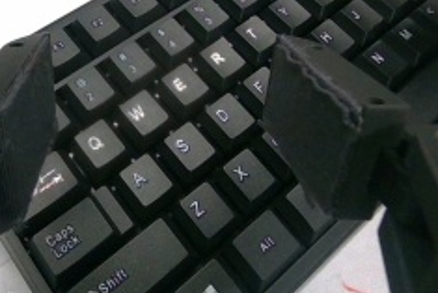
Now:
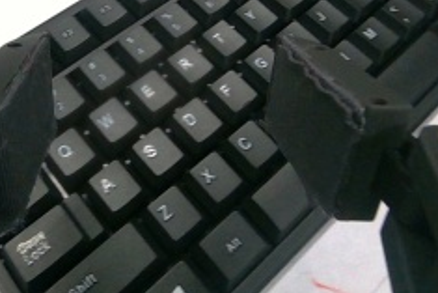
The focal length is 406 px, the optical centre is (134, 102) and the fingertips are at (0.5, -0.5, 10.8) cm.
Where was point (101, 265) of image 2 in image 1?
[131, 261]
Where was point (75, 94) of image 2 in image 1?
[105, 85]
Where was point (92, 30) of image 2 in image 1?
[122, 21]
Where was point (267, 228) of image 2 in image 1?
[300, 228]
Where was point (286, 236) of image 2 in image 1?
[319, 236]
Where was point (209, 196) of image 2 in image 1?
[242, 194]
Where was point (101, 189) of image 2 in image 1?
[132, 183]
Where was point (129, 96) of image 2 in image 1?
[160, 89]
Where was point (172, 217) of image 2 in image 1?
[204, 214]
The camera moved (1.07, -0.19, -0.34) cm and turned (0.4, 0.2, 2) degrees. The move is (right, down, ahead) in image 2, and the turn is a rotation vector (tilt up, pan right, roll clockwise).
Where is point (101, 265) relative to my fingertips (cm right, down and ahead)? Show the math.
Same point in image 1: (131, 261)
Lens distortion: small
Without the rotation = (131, 261) rotated by (-0.4, -0.2, -2) degrees = (135, 264)
Disparity in x = 135 - 101 = 34 px
Pixels from centre = 135 - 134 = 1 px
Depth = (focal length * move right - pixels from centre * move ahead) / disparity = (406 * 1.07 - 1 * (-0.34)) / 34 = (434.42 - (-0.34)) / 34 = 434.76 / 34 = 12.8 cm
Right of the camera = (x - centre x) * depth / focal length = (101 - 134) * 12.8 / 406 = -1.0 cm
Down from the camera = (y - centre y) * depth / focal length = (265 - 102) * 12.8 / 406 = 5.1 cm
From the fingertips = (right, down, depth) - fingertips = (-1.0, 5.1, 12.8) - (0.5, -0.5, 10.8) = (-1.5, 5.6, 2.0) cm
Between the fingers? no
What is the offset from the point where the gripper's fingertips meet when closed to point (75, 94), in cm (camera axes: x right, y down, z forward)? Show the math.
Same point in image 1: (105, 85)
Lens distortion: small
Without the rotation = (105, 85) rotated by (-0.4, -0.2, -2) degrees = (103, 89)
Disparity in x = 103 - 75 = 28 px
Pixels from centre = 103 - 134 = -31 px
Depth = (focal length * move right - pixels from centre * move ahead) / disparity = (406 * 1.07 - (-31) * (-0.34)) / 28 = (434.42 - 10.54) / 28 = 423.88 / 28 = 15.1 cm
Right of the camera = (x - centre x) * depth / focal length = (75 - 134) * 15.1 / 406 = -2.2 cm
Down from the camera = (y - centre y) * depth / focal length = (94 - 102) * 15.1 / 406 = -0.3 cm
From the fingertips = (right, down, depth) - fingertips = (-2.2, -0.3, 15.1) - (0.5, -0.5, 10.8) = (-2.7, 0.2, 4.3) cm
Between the fingers? no
